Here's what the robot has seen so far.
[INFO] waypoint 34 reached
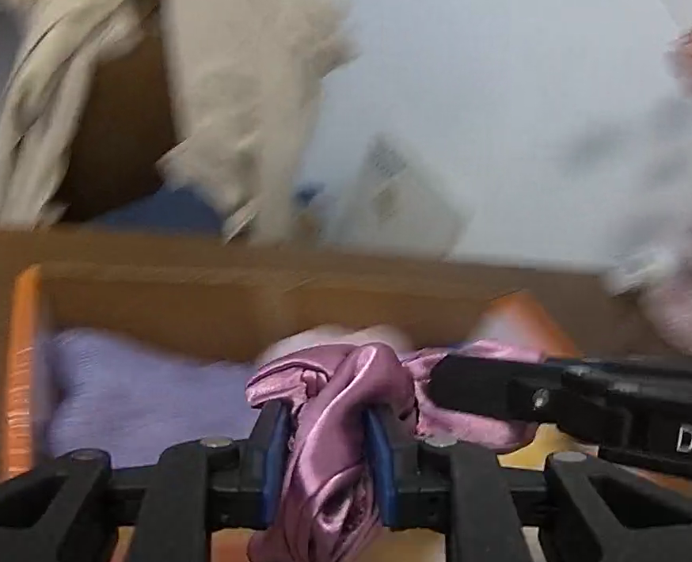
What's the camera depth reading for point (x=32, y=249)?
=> 39.5 centimetres
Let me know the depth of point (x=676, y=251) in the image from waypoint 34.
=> 77.7 centimetres
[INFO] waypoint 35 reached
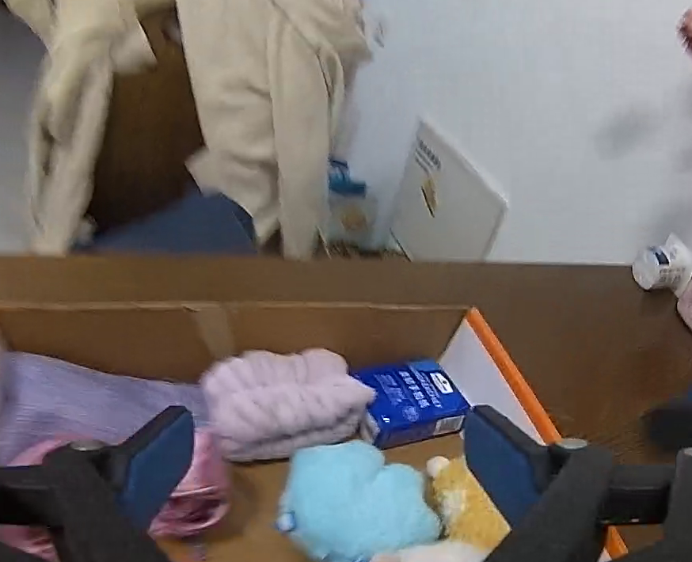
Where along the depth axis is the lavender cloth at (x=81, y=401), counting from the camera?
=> 30.4 centimetres
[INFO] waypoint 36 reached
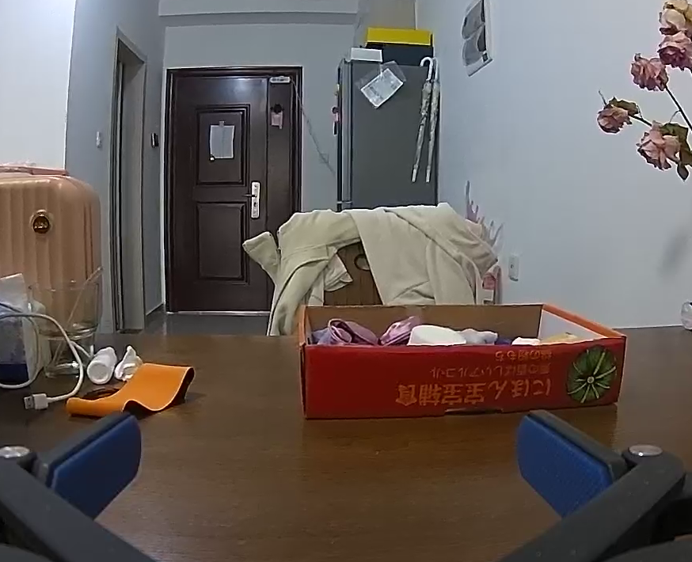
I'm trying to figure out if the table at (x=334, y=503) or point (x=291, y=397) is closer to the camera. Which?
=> the table at (x=334, y=503)
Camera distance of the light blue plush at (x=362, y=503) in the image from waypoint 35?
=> 30.4 centimetres
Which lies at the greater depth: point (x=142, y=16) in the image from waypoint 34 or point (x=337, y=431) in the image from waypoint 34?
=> point (x=142, y=16) in the image from waypoint 34
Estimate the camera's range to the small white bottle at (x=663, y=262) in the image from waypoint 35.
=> 64.6 centimetres
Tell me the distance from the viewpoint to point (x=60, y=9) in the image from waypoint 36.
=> 260.1 centimetres
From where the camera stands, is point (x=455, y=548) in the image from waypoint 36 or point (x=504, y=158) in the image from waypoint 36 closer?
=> point (x=455, y=548) in the image from waypoint 36
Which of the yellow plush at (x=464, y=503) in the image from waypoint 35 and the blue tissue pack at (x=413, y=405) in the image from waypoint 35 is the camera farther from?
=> the blue tissue pack
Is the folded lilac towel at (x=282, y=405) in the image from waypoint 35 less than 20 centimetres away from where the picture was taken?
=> nope
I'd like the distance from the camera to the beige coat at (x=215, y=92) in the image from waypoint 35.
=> 89.9 centimetres
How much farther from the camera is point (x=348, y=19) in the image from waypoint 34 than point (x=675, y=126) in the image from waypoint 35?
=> 90.3 centimetres
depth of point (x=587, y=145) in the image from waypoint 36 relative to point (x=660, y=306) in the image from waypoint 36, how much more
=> 34.0 centimetres
